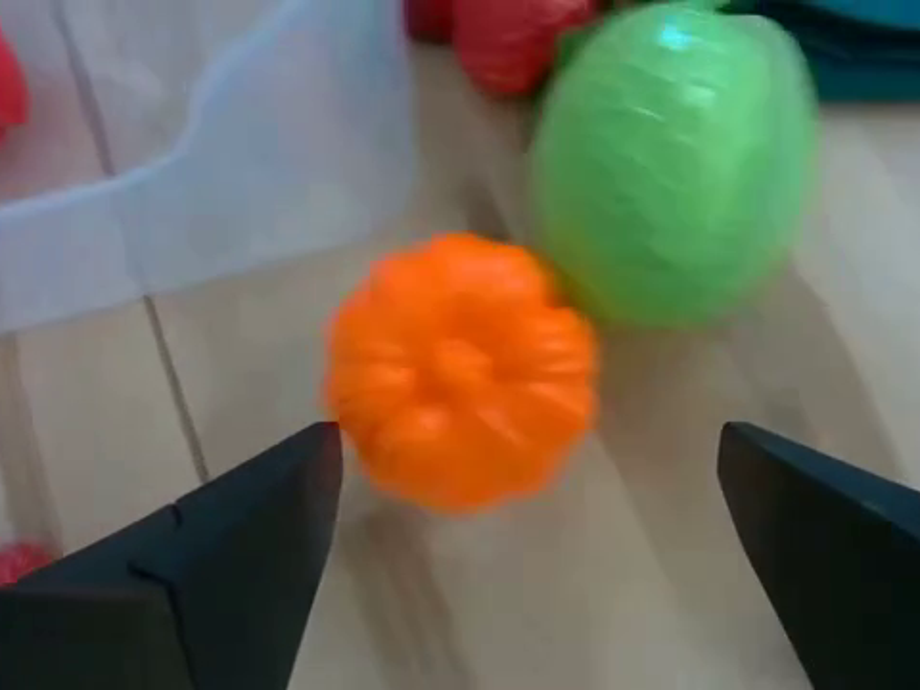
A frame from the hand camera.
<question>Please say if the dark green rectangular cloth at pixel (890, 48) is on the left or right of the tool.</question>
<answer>right</answer>
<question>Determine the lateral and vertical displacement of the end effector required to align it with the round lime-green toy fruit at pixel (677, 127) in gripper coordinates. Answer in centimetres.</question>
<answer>2.1 centimetres right and 5.3 centimetres up</answer>
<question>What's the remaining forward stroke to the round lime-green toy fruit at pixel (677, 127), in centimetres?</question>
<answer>1.6 centimetres</answer>
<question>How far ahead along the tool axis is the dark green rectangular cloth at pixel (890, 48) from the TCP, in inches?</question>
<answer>2.3 inches</answer>
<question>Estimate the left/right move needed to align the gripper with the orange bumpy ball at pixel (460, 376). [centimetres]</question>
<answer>1.6 centimetres left</answer>
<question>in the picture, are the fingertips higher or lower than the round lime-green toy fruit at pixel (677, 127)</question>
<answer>lower</answer>
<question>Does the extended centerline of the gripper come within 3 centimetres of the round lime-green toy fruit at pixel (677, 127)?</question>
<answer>no</answer>
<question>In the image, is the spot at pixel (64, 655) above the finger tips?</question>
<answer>no</answer>
